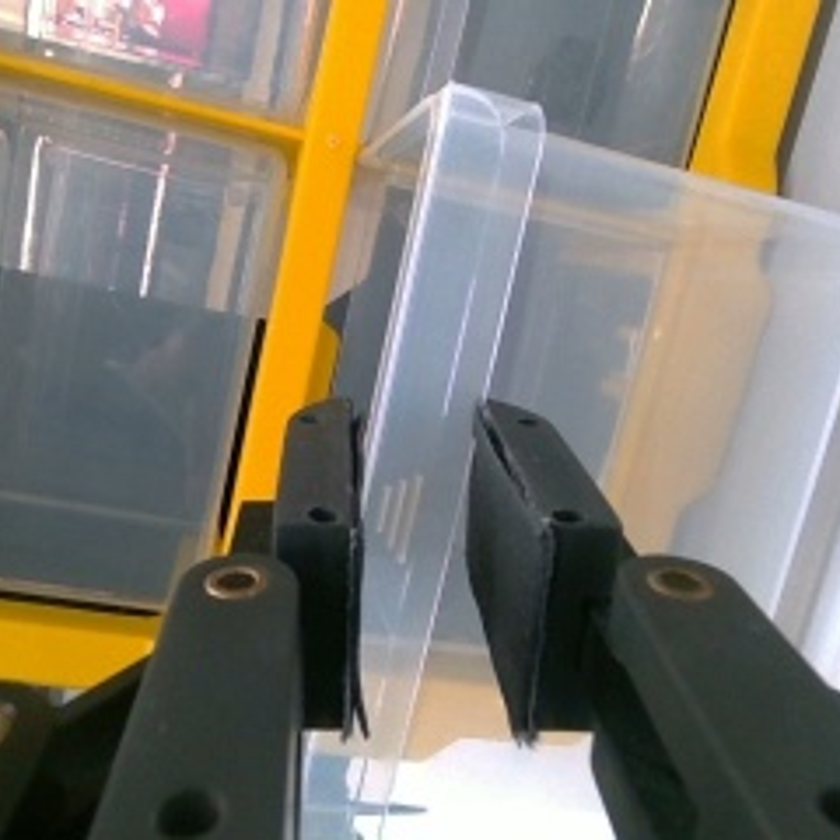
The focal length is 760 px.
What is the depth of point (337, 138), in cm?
16.4
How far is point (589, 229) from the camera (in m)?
0.101
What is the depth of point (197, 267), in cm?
17.3
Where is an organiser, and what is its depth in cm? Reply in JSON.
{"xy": [75, 236], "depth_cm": 16.9}
